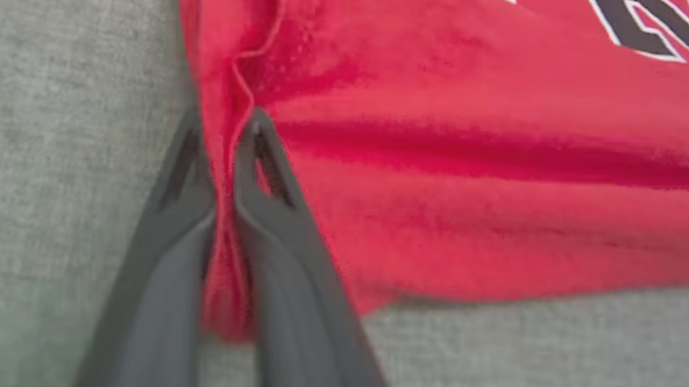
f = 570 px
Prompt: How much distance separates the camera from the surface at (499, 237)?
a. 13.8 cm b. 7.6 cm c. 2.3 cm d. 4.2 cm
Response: a.

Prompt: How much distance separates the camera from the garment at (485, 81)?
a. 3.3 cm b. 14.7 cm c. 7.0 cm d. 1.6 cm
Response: b.

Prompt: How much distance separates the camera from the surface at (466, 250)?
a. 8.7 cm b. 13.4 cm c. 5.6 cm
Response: b.

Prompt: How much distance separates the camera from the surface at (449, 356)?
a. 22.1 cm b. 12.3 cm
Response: b.

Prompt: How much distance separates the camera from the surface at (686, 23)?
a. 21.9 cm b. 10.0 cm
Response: a.

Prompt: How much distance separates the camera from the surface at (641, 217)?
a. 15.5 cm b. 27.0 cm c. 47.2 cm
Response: a.

